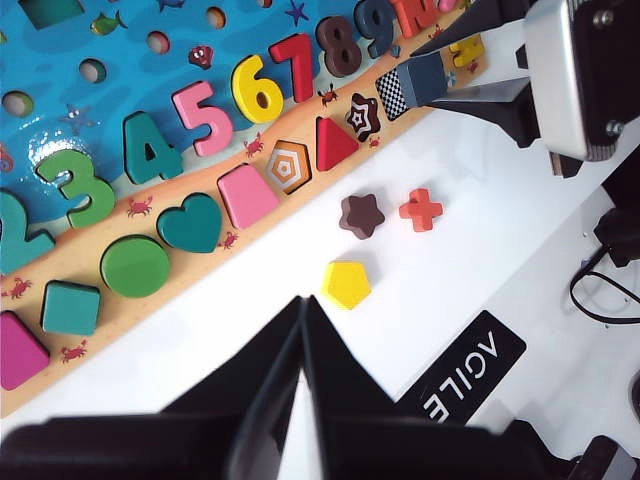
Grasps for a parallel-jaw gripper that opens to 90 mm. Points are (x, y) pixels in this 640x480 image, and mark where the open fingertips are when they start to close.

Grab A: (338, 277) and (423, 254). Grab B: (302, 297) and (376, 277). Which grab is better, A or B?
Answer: B

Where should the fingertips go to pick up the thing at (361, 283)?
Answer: [[338, 248], [342, 324]]

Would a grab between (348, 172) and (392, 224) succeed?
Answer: No

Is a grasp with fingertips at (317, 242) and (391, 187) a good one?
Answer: Yes

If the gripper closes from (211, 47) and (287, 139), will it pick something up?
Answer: Yes

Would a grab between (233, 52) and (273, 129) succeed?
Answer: Yes

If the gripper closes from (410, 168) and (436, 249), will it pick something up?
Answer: Yes

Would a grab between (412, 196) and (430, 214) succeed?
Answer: No

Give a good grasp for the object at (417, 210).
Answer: [[397, 188], [436, 233]]

